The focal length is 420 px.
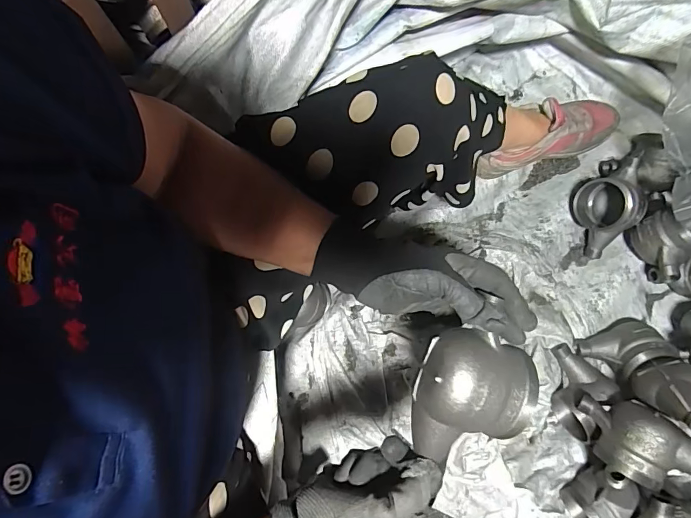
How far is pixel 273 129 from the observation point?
365 millimetres

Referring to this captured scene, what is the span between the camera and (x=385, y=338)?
0.619m

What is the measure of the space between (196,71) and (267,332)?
309 millimetres

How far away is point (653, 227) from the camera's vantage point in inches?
24.93

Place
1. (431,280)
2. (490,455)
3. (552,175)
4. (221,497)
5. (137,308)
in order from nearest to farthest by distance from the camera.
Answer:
(137,308) < (431,280) < (221,497) < (490,455) < (552,175)

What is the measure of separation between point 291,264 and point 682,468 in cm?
54.0

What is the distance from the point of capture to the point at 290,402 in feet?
2.133

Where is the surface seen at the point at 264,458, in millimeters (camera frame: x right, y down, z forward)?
(-89, 220, 465)

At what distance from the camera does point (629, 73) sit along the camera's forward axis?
67.3cm

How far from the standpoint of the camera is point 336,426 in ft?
2.052

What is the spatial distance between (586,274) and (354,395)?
0.431 meters

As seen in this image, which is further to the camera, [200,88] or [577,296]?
[577,296]

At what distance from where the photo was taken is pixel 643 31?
581 mm

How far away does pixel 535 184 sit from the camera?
751 mm

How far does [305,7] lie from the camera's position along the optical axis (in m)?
0.540

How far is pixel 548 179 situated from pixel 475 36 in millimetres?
279

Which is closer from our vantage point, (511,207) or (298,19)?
(298,19)

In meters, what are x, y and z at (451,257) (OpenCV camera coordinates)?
(0.086, -0.001, 0.341)

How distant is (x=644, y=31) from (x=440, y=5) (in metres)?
0.287

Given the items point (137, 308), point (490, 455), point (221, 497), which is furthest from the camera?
point (490, 455)

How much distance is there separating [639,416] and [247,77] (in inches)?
25.79

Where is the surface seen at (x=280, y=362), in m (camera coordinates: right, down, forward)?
(-0.099, 0.160, 0.650)

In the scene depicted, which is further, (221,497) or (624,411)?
(624,411)
